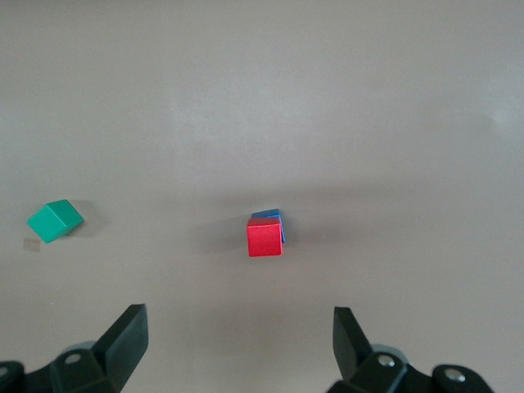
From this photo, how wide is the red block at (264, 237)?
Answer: 4.9 centimetres
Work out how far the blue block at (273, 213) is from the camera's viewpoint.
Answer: 52.5 centimetres
